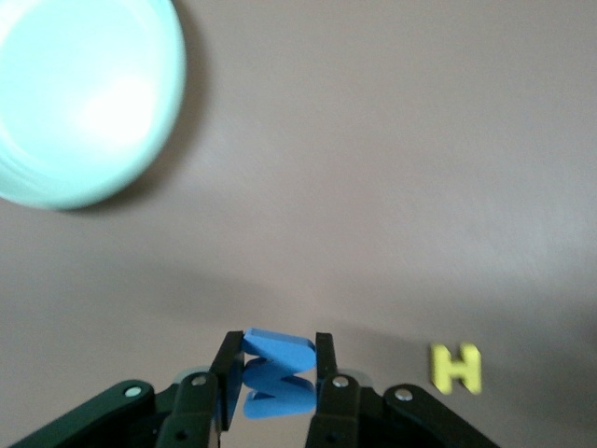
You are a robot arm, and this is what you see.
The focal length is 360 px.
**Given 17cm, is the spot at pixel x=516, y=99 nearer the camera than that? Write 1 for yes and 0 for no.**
0

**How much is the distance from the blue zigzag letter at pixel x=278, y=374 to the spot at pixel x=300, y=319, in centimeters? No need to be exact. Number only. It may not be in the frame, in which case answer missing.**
11

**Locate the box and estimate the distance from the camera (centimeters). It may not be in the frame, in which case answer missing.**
missing

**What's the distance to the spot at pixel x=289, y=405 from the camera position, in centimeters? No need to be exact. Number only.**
16

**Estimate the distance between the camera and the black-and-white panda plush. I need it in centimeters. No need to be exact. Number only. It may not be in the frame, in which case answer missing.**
missing

